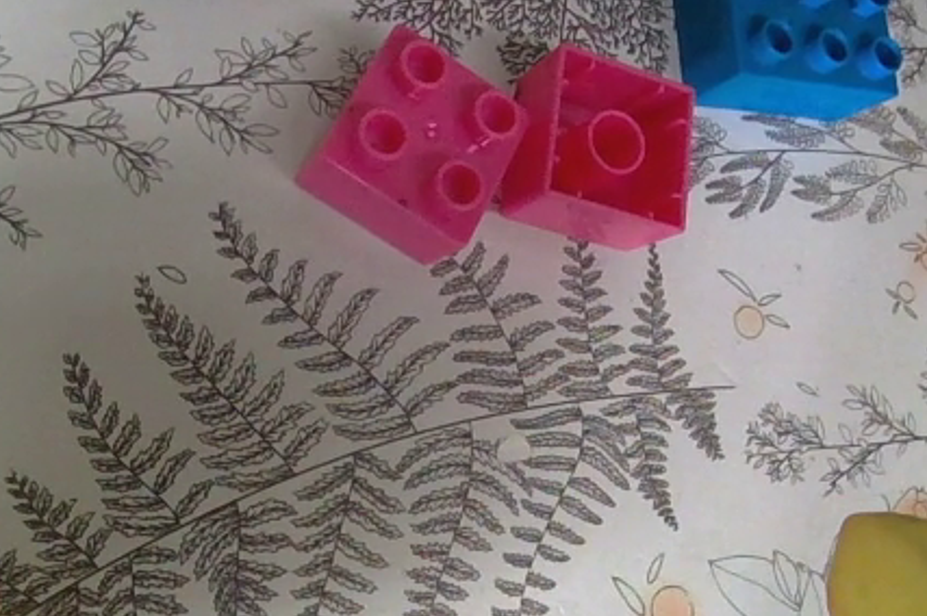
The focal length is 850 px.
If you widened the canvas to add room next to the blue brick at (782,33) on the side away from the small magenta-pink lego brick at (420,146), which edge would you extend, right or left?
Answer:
right
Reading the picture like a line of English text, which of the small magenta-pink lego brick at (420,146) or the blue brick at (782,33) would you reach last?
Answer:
the blue brick
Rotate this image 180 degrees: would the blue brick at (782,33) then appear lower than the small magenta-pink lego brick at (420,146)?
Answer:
yes
